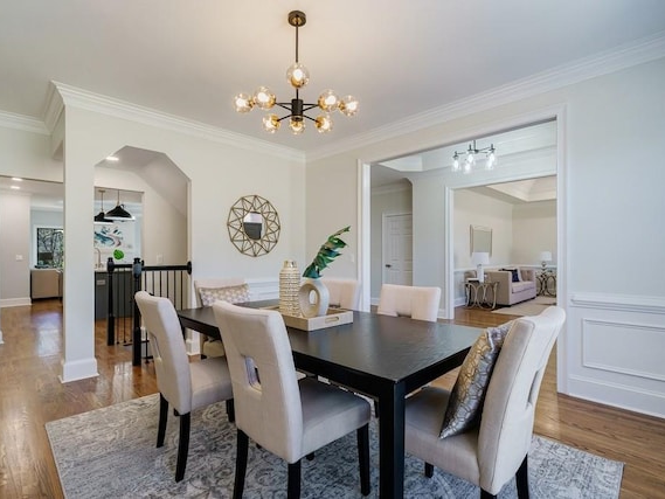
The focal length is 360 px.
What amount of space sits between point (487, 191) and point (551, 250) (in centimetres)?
313

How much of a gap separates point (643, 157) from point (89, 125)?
4.50 meters

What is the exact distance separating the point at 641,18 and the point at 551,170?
323cm

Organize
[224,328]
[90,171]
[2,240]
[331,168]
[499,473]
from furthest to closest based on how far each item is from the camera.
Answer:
[2,240] > [331,168] > [90,171] > [224,328] > [499,473]

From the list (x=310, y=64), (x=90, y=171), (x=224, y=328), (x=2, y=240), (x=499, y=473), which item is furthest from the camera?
(x=2, y=240)

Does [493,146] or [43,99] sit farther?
[493,146]

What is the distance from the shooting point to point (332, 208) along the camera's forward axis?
4708 mm

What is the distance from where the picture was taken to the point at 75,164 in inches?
124

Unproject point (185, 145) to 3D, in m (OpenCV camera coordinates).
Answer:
(-1.64, -1.16, 3.94)

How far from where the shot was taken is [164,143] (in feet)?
12.4

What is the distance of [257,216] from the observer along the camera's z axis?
15.1 ft

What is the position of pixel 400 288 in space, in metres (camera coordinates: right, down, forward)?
(0.49, 0.28, 2.59)

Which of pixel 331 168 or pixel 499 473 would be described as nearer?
pixel 499 473

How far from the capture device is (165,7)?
6.75 ft

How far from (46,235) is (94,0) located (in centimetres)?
1004

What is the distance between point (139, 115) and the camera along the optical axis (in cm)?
354

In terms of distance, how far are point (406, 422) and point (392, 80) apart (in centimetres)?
260

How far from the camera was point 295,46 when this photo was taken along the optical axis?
246cm

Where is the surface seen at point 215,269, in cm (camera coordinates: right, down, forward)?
(-138, 23, 419)

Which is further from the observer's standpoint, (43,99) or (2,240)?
(2,240)

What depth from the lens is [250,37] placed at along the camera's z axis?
236 centimetres

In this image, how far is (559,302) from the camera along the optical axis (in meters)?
2.88

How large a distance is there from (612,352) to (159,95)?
168 inches
